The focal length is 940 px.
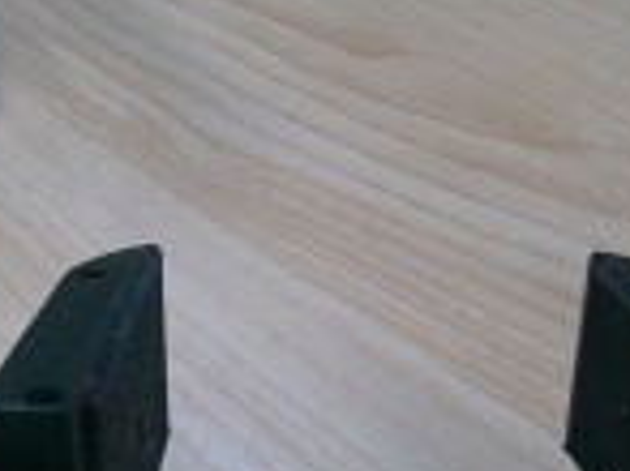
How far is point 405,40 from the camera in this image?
9.66 inches

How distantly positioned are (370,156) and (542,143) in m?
0.043

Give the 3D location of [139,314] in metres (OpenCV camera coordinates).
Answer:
(-0.017, 0.008, 0.090)

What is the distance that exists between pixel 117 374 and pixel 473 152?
0.148 metres

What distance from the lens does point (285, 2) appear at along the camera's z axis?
252 mm

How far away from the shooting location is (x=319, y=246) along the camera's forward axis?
185mm

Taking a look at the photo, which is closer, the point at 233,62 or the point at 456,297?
the point at 456,297

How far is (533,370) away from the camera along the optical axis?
0.556ft

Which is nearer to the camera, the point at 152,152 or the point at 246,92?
the point at 152,152

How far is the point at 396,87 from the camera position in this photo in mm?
230

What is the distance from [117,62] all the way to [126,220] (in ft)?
0.181

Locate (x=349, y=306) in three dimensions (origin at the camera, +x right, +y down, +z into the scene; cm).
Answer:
(0.6, 1.3, 17.5)

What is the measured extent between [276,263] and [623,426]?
0.096 m

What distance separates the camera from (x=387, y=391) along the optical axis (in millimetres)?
161

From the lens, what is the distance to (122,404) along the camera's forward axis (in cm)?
8.2

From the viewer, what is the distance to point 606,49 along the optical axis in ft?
0.843

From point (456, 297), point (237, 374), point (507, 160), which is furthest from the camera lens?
point (507, 160)

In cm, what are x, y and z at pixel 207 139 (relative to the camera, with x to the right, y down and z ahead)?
(-2.3, -2.1, 20.5)

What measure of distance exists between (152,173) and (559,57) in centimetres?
11.8

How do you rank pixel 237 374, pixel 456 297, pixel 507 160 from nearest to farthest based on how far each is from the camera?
1. pixel 237 374
2. pixel 456 297
3. pixel 507 160

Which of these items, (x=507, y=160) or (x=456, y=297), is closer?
(x=456, y=297)

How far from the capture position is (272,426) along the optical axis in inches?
6.00
